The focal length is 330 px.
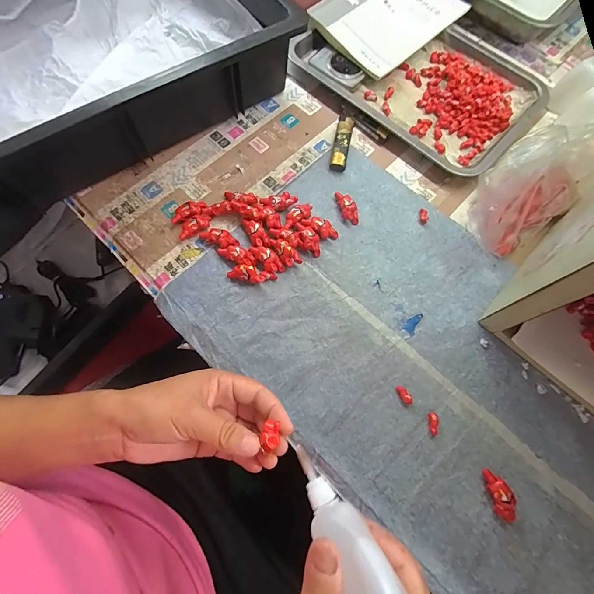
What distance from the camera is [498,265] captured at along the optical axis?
37.5cm

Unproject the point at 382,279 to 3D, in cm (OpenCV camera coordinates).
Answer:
(9.3, -1.9, 36.2)

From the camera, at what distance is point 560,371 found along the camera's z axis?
1.058ft

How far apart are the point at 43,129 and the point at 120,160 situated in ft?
0.28

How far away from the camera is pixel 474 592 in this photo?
0.892 feet

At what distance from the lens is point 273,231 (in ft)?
1.19

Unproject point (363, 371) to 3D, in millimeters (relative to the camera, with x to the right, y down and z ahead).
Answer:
(65, 73, 328)

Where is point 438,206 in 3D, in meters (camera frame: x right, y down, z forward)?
(0.168, -0.108, 0.397)

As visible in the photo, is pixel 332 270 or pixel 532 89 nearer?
pixel 332 270

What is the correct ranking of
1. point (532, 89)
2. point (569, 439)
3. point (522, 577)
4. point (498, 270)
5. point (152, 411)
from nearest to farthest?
point (152, 411), point (522, 577), point (569, 439), point (498, 270), point (532, 89)

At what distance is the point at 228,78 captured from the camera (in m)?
0.36

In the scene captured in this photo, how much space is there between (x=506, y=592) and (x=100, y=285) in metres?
0.69

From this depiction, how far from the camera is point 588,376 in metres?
0.32

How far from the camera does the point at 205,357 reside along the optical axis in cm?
33.4

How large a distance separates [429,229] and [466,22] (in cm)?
35.8

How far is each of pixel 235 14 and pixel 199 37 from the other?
0.06 m

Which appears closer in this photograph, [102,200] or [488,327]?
[488,327]

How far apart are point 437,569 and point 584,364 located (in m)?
0.23

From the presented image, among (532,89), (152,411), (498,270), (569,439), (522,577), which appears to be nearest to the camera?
(152,411)

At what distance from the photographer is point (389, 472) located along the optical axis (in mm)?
299

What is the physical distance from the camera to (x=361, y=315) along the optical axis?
1.138 feet

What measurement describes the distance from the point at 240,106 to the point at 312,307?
0.27m

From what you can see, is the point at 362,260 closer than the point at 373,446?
No
